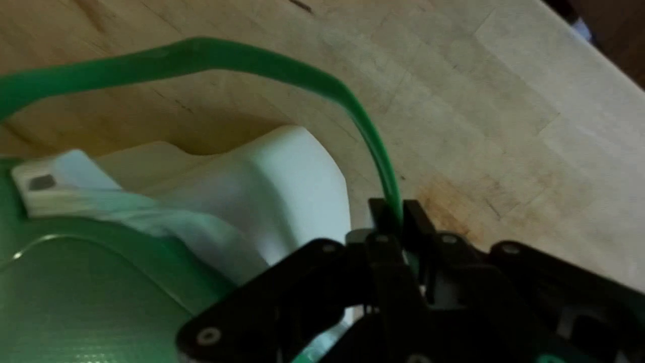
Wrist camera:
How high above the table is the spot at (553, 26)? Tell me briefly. Its height is 0 centimetres.
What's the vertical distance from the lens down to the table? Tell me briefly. It's 31 centimetres up.
